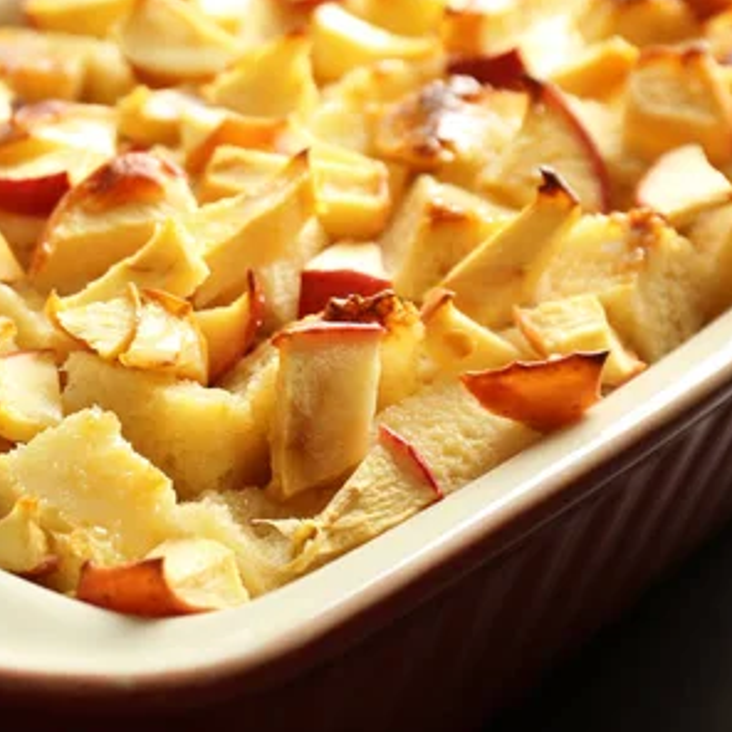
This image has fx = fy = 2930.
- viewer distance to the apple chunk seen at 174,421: 38 centimeters
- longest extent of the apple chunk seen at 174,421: 3 centimeters
